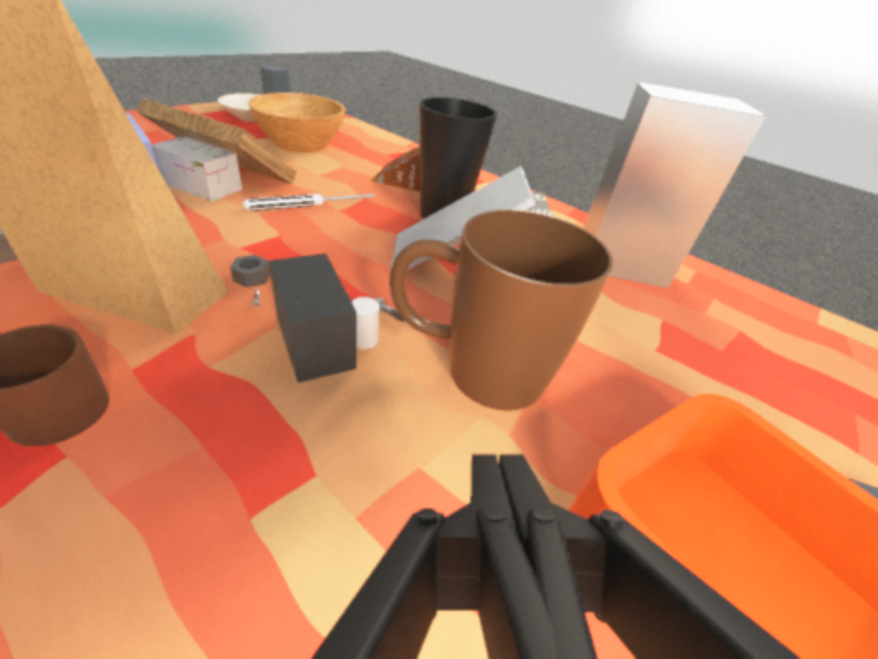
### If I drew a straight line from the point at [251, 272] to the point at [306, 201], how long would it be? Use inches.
5.8

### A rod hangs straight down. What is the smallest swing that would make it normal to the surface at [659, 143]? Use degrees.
90

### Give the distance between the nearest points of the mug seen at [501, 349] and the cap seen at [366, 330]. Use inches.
0.5

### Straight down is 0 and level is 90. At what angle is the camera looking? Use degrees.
50

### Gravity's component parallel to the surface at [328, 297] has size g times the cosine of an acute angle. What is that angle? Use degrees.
90

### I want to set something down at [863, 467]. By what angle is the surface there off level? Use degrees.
0

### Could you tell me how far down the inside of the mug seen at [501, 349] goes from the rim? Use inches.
4.0

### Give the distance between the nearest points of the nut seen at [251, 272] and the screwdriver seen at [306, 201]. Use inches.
4.1

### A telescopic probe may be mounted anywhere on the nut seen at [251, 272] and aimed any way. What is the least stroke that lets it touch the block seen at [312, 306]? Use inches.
1.8

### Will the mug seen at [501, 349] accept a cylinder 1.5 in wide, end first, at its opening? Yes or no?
yes

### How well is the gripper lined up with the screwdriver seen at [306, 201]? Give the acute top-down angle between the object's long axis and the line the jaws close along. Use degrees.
27

